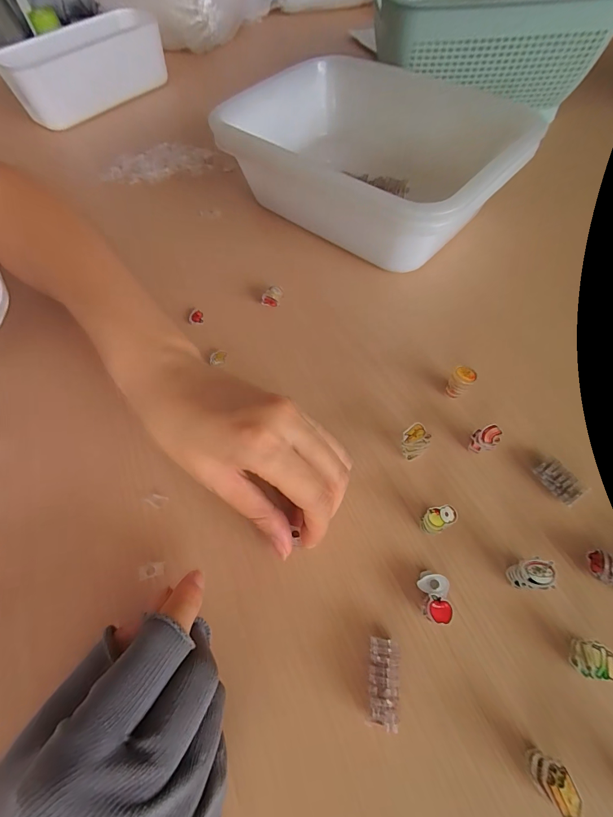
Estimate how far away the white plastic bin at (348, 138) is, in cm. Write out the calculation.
Edge pixels: (223, 101), (468, 223)
True size ≈ 25.3 cm
Apparent size = √((468 − 223)² + (223 − 101)²) = 274 px
Focal length ≈ 350 px
Depth = focal length × true size / apparent size = 350 × 25.3 / 274 = 32.3 cm
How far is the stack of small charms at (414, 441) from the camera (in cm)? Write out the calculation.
Edge pixels: (402, 455), (428, 433)
True size ≈ 2.2 cm
Apparent size = √((428 − 402)² + (455 − 433)²) = 34 px
Depth = focal length × true size / apparent size = 350 × 2.2 / 34 = 22.6 cm
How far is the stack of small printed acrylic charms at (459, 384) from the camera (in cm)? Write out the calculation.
Edge pixels: (472, 368), (447, 395)
True size ≈ 2.5 cm
Apparent size = √((472 − 447)² + (395 − 368)²) = 37 px
Depth = focal length × true size / apparent size = 350 × 2.5 / 37 = 23.6 cm
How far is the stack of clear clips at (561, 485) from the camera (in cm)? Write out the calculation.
Edge pixels: (537, 461), (576, 500)
True size ≈ 3.4 cm
Apparent size = √((576 − 537)² + (500 − 461)²) = 55 px
Depth = focal length × true size / apparent size = 350 × 3.4 / 55 = 21.6 cm
